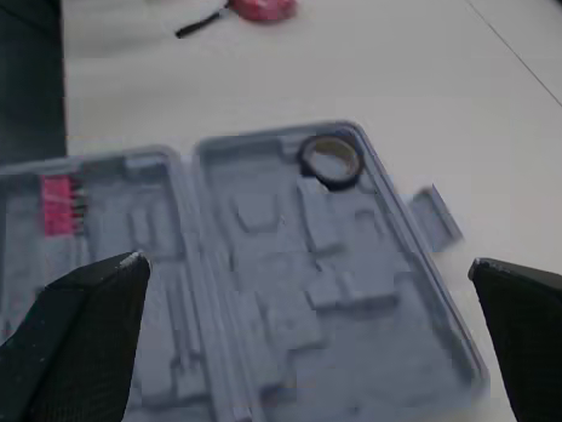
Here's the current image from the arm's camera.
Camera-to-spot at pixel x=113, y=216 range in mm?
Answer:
288 millimetres
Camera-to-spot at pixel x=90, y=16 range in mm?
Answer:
430 millimetres
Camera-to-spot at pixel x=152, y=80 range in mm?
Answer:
378 millimetres
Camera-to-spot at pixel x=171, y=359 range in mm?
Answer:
224 millimetres
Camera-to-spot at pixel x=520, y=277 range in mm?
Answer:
84 millimetres
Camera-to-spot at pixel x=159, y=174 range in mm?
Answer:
304 millimetres
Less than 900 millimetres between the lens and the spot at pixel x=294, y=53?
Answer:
Yes
